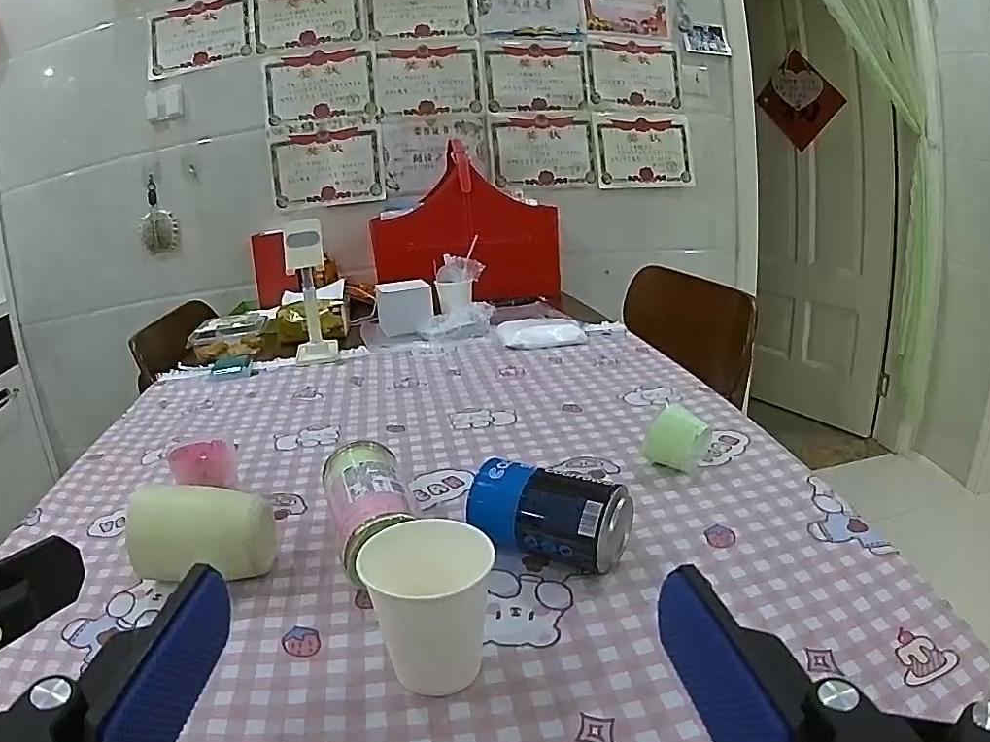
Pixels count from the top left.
Would you mind estimating how wide the white paper cup located at (425, 568) is? Approximately 61 mm.
What is the depth value of the white paper cup located at (425, 568)? Approximately 341 mm.
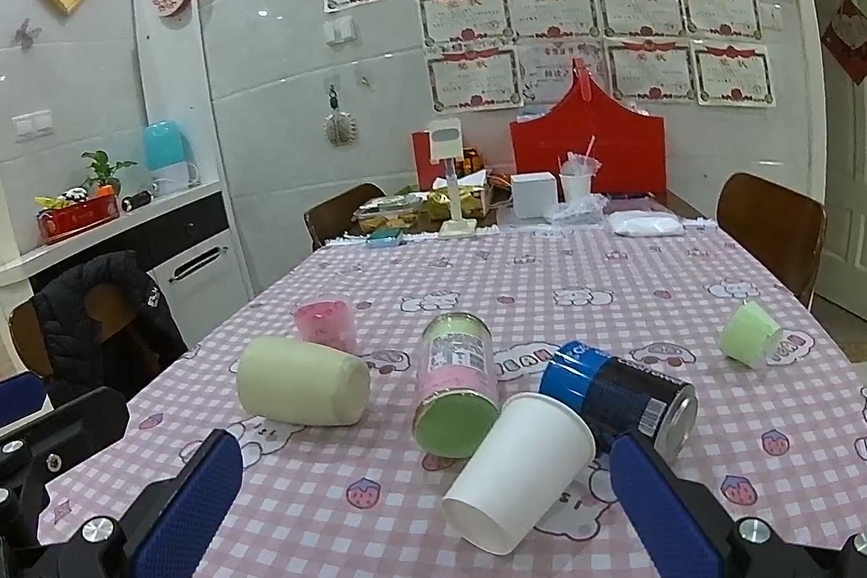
Would you mind estimating how wide the can located at (457, 403) is? Approximately 61 mm.
What is the depth value of the can located at (457, 403)? Approximately 321 mm.
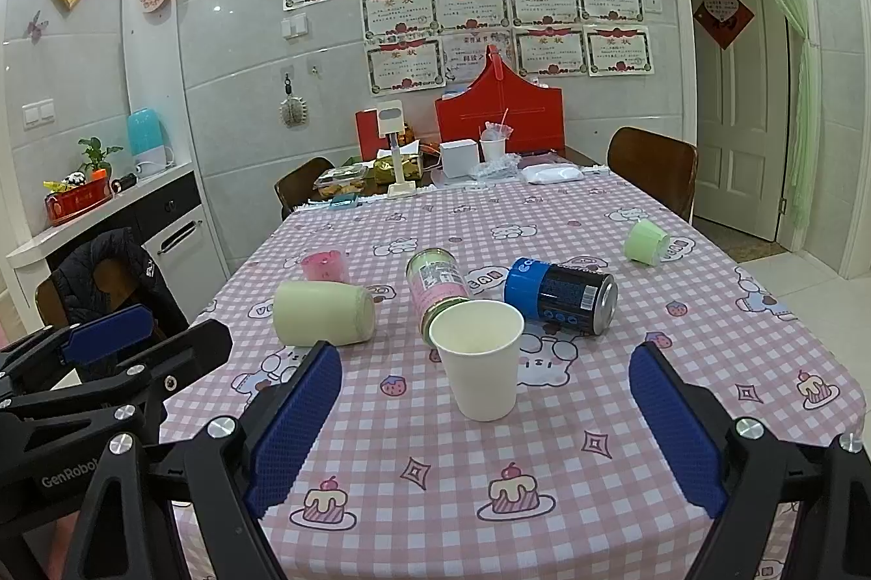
What is the depth value of the white paper cup located at (472, 335)? Approximately 336 mm.
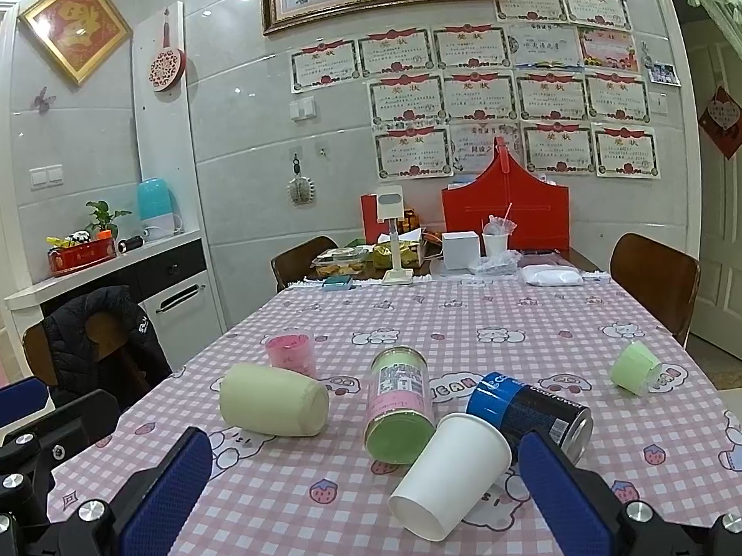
What is the depth value of the can located at (398, 413)? Approximately 328 mm.
